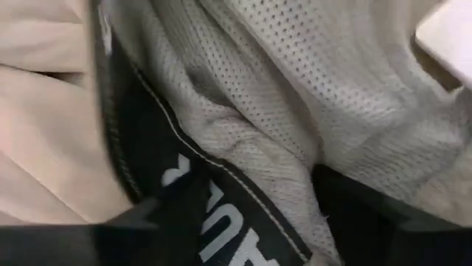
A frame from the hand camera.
Question: By how much, and which way, is the black waistband seen at (220, 221) off to the side of the gripper? Use mm. No need to be exact. Reply in plain English.
Answer: Roughly 18 millimeters to the left for the black waistband seen at (220, 221).

